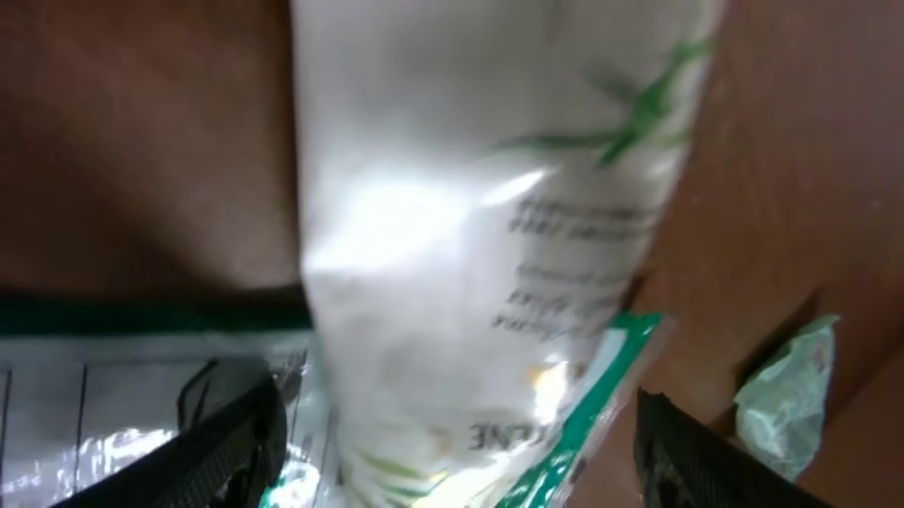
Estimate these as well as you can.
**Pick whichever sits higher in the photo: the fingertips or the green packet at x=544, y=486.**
the fingertips

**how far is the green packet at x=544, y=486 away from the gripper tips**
roughly 14.3 centimetres

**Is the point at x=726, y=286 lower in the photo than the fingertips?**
no

